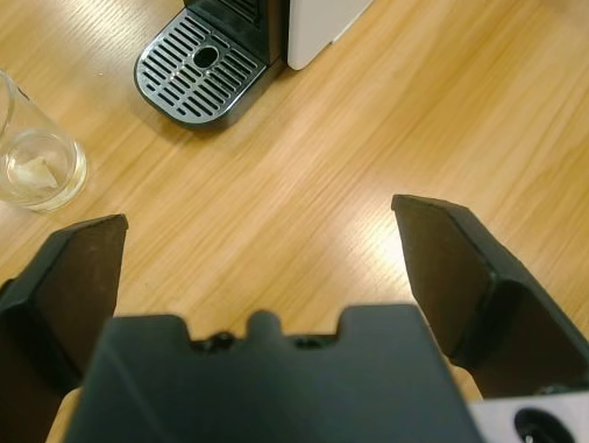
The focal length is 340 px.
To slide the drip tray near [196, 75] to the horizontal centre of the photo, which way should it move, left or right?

right

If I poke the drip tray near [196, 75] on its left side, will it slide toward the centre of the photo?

yes

